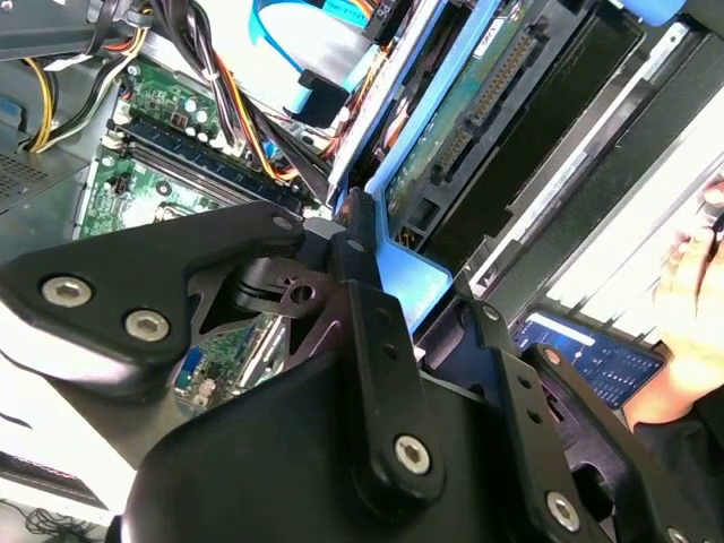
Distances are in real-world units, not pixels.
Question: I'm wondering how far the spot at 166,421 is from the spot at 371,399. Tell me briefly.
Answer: Just about 32 millimetres.

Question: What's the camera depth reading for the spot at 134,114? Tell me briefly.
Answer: It's about 314 millimetres away.

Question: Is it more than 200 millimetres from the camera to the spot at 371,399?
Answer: no

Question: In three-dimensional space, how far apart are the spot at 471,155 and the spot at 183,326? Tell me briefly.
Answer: They're about 97 millimetres apart.

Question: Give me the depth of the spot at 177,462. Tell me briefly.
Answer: Maybe 56 millimetres.

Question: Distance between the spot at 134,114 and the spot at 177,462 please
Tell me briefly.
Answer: That's roughly 321 millimetres.

